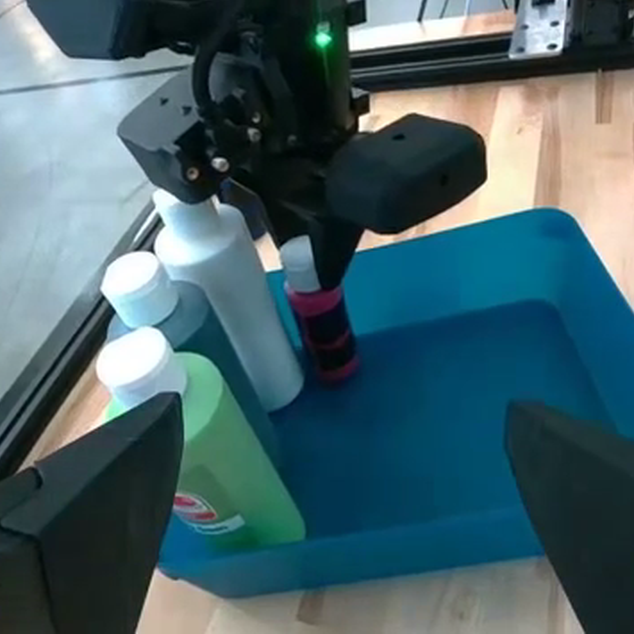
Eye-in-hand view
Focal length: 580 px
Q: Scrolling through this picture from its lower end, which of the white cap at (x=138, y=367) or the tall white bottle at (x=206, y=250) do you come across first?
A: The white cap.
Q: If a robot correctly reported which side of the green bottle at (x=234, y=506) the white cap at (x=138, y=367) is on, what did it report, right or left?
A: Left.
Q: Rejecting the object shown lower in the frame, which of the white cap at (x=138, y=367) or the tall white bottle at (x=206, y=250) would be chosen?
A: The tall white bottle.
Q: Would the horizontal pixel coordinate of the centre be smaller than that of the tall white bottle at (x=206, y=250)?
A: No.
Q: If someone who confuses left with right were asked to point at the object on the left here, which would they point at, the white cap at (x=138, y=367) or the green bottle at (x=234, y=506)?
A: The green bottle.
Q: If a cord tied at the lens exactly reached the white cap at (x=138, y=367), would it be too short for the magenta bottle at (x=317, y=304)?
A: Yes.
